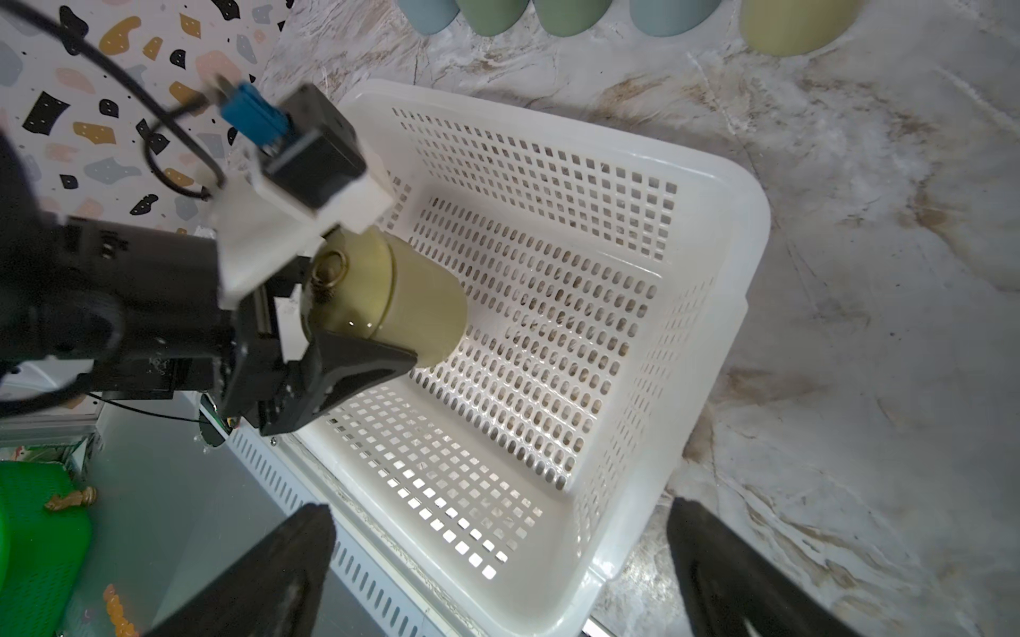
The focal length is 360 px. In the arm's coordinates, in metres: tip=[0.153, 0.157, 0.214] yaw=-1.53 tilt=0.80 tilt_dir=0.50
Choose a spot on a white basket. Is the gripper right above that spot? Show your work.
White basket: pixel (600, 233)
Spot straight below the gripper: (605, 453)
Offset right in the image ≈ 0.002 m
Offset up in the image ≈ 0.154 m
Image right, in the arm's axes = (cos(yaw), sin(yaw)) = (cos(-1.53), sin(-1.53)) = (0.041, -0.999)
Image up, in the arm's axes = (-sin(yaw), cos(yaw)) = (0.999, 0.041)
Move = offset right * image right + offset up * image up = 0.002 * (0.041, -0.999) + 0.154 * (0.999, 0.041) = (0.154, 0.004) m
New position = tip + move = (0.153, 0.157) + (0.154, 0.004) = (0.307, 0.161) m
Distance to move = sqrt(0.154^2 + 0.004^2) = 0.154 m
Lined up (within 0.02 m)? 0.154 >= 0.02, so no
